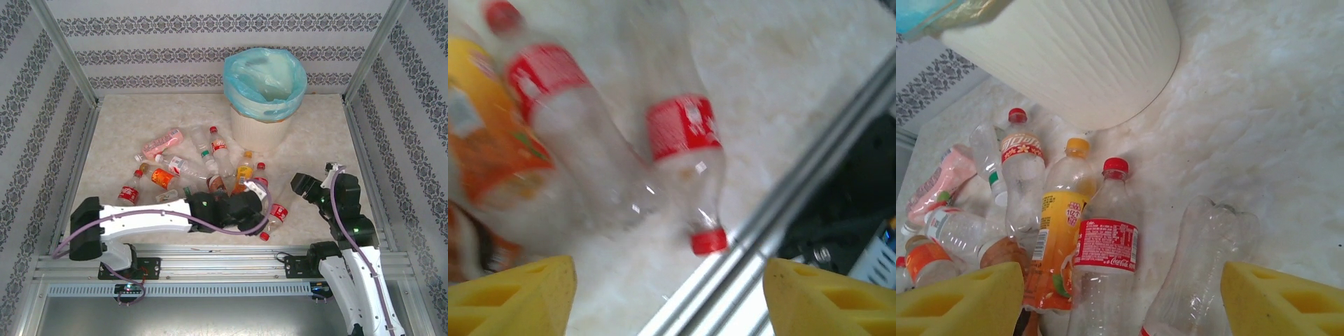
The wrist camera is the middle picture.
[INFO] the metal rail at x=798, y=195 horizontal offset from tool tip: right: 13cm
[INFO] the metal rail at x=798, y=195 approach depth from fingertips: 18cm
